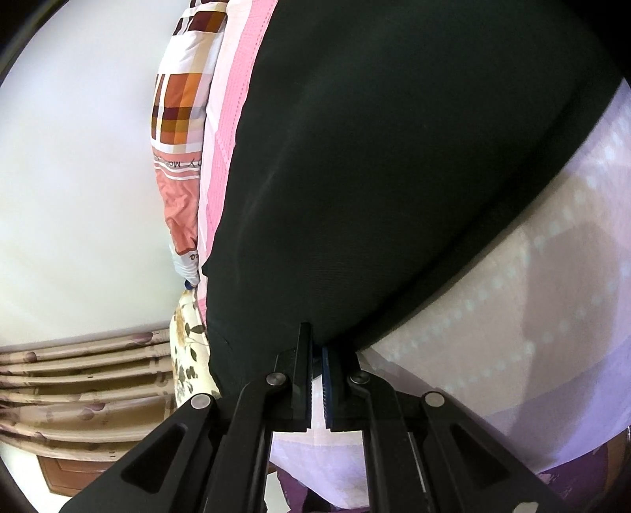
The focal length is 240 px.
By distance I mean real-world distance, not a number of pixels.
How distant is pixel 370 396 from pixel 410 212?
0.058 meters

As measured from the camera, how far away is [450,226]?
0.198 feet

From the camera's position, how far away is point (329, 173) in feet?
0.299

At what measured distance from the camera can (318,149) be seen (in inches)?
3.62

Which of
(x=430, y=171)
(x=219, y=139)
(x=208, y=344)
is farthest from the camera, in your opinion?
(x=208, y=344)

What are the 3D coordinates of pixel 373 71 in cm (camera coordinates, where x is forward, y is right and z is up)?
(6.4, 2.1, 7.0)

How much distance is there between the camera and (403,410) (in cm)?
6.4

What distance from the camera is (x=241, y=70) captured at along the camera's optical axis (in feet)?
0.632

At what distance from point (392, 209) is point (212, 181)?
37.2 cm

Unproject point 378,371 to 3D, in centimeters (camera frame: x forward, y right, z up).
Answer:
(9.7, 2.7, -4.5)

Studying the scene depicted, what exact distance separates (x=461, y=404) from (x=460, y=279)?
4.3 cm

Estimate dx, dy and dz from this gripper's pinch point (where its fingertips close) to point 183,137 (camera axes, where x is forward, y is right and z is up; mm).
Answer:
(286, -286, 319)

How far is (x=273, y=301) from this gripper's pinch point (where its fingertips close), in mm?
37

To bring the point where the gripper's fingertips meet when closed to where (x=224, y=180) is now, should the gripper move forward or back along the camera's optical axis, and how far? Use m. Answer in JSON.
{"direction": "forward", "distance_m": 0.155}

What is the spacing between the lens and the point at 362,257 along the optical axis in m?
0.087

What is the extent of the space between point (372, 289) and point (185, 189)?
0.590 metres

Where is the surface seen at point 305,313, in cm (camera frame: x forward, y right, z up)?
(12.1, -0.5, -2.3)

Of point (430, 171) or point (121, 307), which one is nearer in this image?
point (430, 171)

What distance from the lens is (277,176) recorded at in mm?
118

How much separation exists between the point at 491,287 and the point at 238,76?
30.7 centimetres

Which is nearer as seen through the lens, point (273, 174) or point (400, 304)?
point (400, 304)

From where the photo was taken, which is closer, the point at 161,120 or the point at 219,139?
the point at 219,139

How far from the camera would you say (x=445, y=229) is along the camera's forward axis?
6.2 centimetres

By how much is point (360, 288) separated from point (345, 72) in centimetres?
8.7

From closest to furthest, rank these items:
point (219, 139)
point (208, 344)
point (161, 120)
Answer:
point (219, 139) < point (161, 120) < point (208, 344)

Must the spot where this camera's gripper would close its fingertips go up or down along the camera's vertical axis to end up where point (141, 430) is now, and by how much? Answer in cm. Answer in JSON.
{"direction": "down", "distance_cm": 77.1}

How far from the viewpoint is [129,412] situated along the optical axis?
2.642 ft
